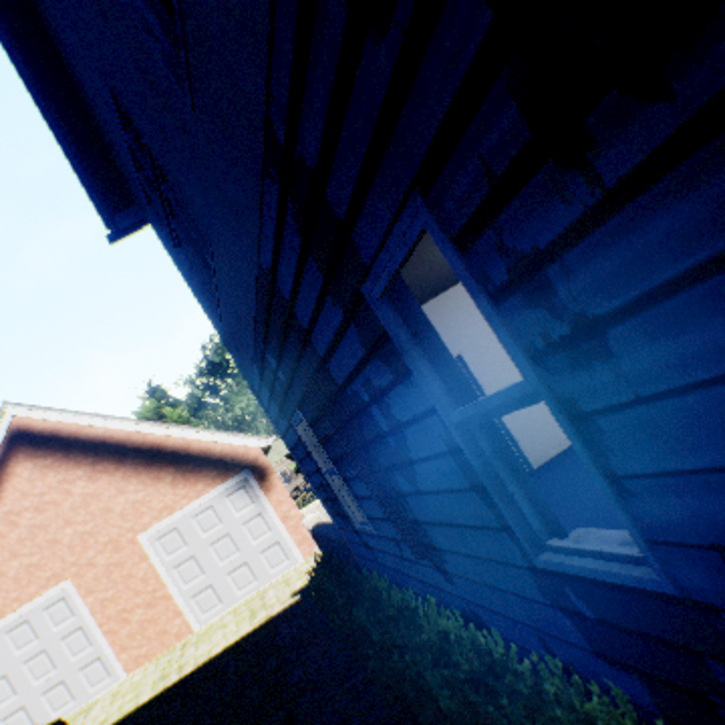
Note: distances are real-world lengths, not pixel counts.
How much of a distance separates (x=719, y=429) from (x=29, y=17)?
9.79 meters

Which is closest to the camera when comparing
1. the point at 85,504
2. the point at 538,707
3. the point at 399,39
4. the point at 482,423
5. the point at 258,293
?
the point at 399,39

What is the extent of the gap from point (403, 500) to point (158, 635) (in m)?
14.4

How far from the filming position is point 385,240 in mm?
2694

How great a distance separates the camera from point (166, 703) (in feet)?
39.9

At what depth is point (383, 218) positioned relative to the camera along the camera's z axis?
2.60 metres

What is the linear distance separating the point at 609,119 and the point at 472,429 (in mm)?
1856

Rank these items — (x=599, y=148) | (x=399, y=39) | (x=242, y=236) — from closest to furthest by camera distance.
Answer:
(x=599, y=148)
(x=399, y=39)
(x=242, y=236)

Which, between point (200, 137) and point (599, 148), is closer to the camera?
point (599, 148)

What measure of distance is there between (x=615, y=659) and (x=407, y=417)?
5.21ft

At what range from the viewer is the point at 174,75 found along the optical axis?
14.0 ft

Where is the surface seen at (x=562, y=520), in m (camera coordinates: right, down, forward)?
(2.17, 1.74, 7.00)

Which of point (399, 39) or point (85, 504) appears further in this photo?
point (85, 504)

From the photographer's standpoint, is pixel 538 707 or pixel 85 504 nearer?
pixel 538 707

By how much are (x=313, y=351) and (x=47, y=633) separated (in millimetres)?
15425

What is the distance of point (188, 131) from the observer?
472cm

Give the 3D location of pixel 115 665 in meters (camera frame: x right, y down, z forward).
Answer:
(-6.51, 7.99, 16.13)

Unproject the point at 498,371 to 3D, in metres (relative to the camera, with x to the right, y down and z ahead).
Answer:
(2.21, 0.18, 10.70)

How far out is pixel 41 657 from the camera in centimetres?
1590

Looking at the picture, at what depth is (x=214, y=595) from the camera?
1702cm

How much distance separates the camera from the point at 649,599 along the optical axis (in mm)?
2293

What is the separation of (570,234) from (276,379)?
19.0 feet

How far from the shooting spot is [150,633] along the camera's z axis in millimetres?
16463
